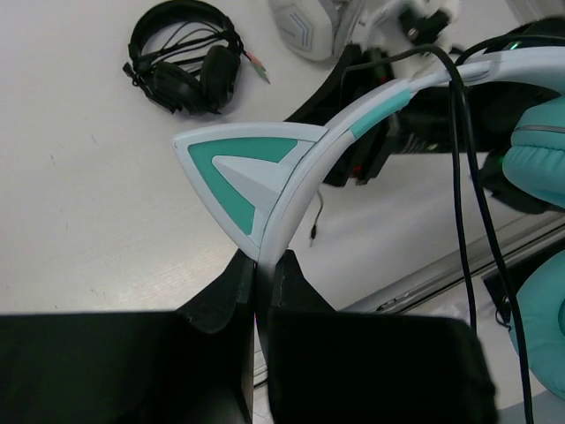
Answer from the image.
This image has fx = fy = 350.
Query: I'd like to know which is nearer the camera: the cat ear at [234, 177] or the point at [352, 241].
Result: the cat ear at [234, 177]
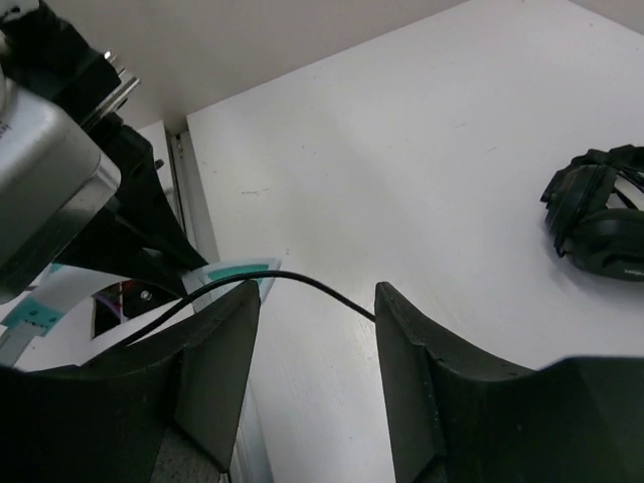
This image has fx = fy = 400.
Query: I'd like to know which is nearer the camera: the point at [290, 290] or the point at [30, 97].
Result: the point at [30, 97]
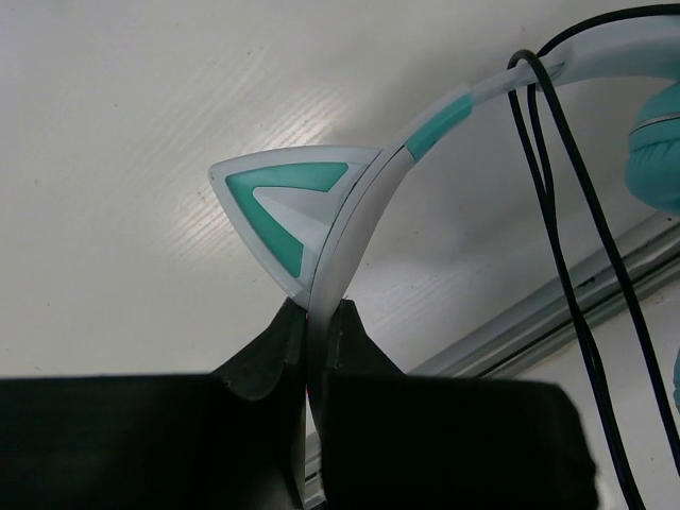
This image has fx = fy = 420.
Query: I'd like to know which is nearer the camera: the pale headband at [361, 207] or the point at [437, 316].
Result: the pale headband at [361, 207]
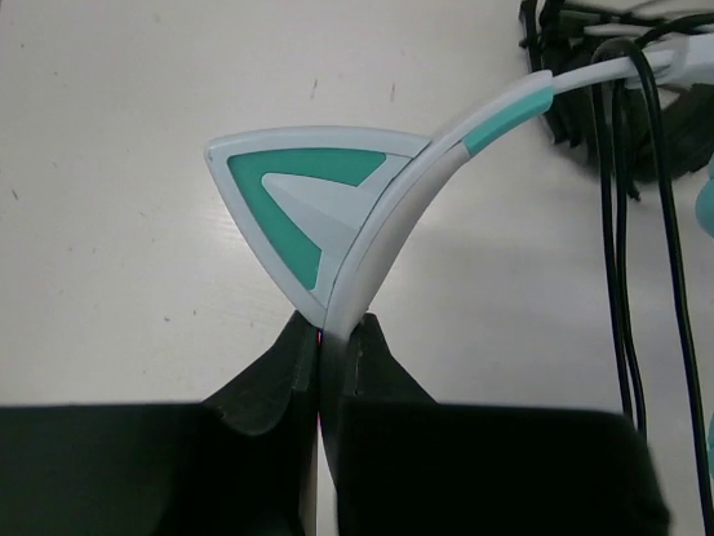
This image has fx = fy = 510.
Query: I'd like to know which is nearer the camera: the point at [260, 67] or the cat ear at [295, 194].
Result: the cat ear at [295, 194]
